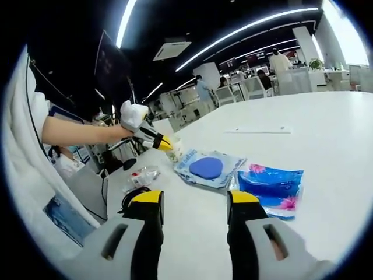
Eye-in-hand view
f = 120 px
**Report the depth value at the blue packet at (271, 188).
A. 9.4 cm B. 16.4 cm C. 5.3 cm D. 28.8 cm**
B

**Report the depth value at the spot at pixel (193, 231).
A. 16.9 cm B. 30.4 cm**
A

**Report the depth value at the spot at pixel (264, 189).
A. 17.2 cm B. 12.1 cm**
A

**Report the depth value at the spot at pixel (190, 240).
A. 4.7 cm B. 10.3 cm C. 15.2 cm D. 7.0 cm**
C

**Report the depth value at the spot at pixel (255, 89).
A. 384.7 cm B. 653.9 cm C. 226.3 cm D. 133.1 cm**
C

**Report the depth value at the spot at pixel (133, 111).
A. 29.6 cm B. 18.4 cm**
A

